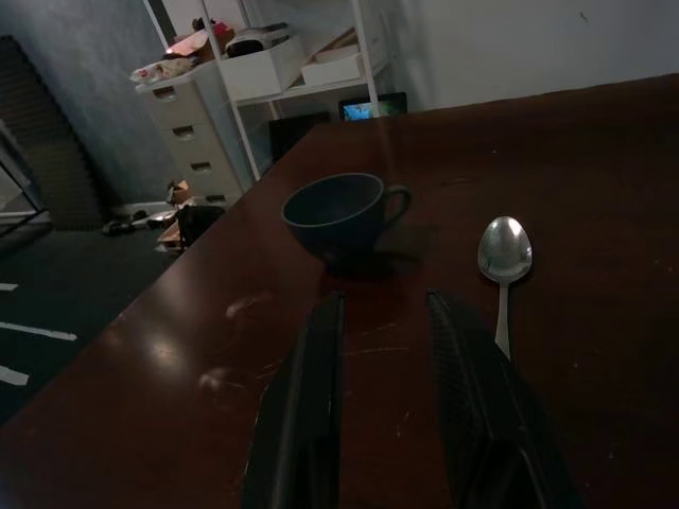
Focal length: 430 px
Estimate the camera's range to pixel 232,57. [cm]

About 153.3 cm from the camera.

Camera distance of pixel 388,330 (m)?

0.331 m.

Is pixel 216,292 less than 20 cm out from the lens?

Nope

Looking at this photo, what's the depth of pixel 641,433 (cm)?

Close to 22.1 cm.

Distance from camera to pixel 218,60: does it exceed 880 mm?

Yep

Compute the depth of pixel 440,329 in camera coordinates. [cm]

Looks like 9.1 cm.

